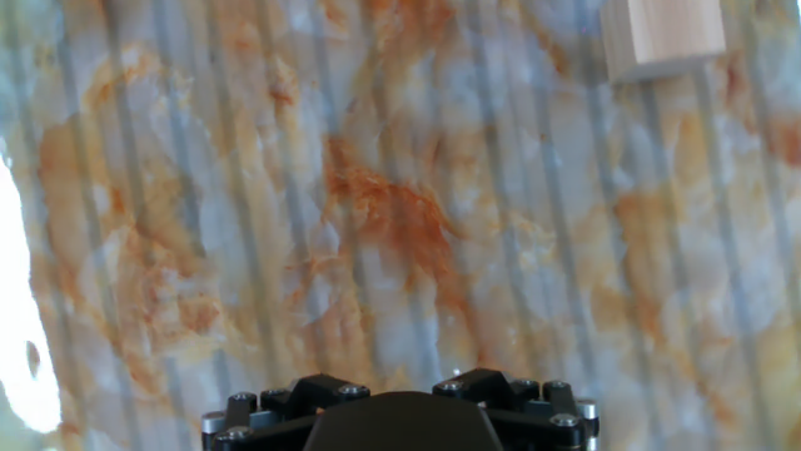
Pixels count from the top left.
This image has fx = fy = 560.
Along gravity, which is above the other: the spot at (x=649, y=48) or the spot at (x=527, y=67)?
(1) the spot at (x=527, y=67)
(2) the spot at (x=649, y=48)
2
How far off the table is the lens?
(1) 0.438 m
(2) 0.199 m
1
